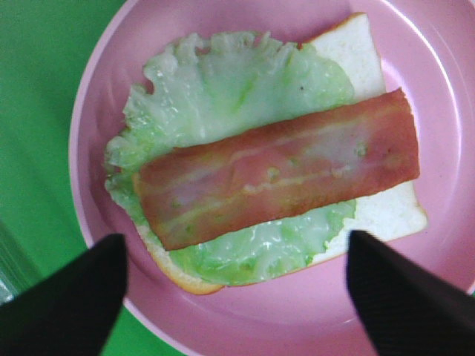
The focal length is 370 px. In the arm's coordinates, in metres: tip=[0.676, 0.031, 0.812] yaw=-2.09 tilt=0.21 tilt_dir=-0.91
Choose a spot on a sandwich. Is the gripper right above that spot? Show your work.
Sandwich: at (221, 219)
Where the gripper would land: (226, 217)
Offset right in the picture ≈ -0.002 m
Offset up in the picture ≈ 0.000 m
Picture right, in the arm's axes = (cos(yaw), sin(yaw)) = (cos(-2.09), sin(-2.09)) = (-0.496, -0.868)
Picture up, in the arm's axes = (-sin(yaw), cos(yaw)) = (0.868, -0.496)
Move = offset right * picture right + offset up * picture up = -0.002 * (-0.496, -0.868) + 0.000 * (0.868, -0.496) = (0.001, 0.002) m
Target = tip + move = (0.676, 0.031) + (0.001, 0.002) = (0.677, 0.033) m
Distance to move = sqrt(0.001^2 + 0.002^2) = 0.002 m
Lined up (within 0.02 m)? 0.002 < 0.02, so yes
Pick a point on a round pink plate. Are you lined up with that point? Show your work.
Round pink plate: at (299, 313)
Where the gripper would land: (226, 217)
Offset right in the picture ≈ 0.042 m
Offset up in the picture ≈ -0.060 m
Picture right, in the arm's axes = (cos(yaw), sin(yaw)) = (cos(-2.09), sin(-2.09)) = (-0.496, -0.868)
Picture up, in the arm's axes = (-sin(yaw), cos(yaw)) = (0.868, -0.496)
Move = offset right * picture right + offset up * picture up = 0.042 * (-0.496, -0.868) + (-0.060) * (0.868, -0.496) = (-0.073, -0.007) m
Target = tip + move = (0.676, 0.031) + (-0.073, -0.007) = (0.603, 0.024) m
Distance to move = sqrt((-0.073)^2 + (-0.007)^2) = 0.073 m
Lined up (within 0.02 m)? 0.073 >= 0.02, so no
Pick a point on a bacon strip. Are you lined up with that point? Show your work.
Bacon strip: at (291, 167)
Where the gripper would land: (226, 217)
Offset right in the picture ≈ 0.029 m
Offset up in the picture ≈ 0.022 m
Picture right, in the arm's axes = (cos(yaw), sin(yaw)) = (cos(-2.09), sin(-2.09)) = (-0.496, -0.868)
Picture up, in the arm's axes = (-sin(yaw), cos(yaw)) = (0.868, -0.496)
Move = offset right * picture right + offset up * picture up = 0.029 * (-0.496, -0.868) + 0.022 * (0.868, -0.496) = (0.005, -0.036) m
Target = tip + move = (0.676, 0.031) + (0.005, -0.036) = (0.681, -0.005) m
Distance to move = sqrt(0.005^2 + (-0.036)^2) = 0.036 m
Lined up (within 0.02 m)? 0.036 >= 0.02, so no
